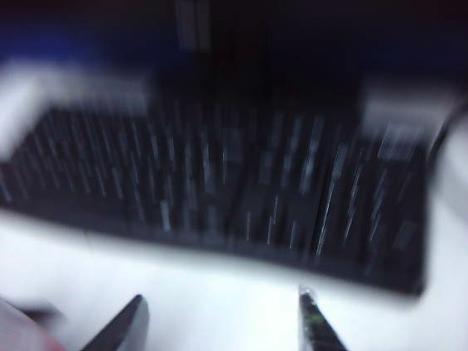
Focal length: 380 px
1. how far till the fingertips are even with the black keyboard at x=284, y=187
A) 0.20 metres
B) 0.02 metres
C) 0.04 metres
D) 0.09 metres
A)
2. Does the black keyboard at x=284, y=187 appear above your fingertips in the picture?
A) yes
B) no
A)
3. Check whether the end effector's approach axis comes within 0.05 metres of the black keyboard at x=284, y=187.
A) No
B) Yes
A)
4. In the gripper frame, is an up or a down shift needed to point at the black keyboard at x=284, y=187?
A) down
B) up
A)
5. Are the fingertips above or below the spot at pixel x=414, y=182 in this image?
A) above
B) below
B)
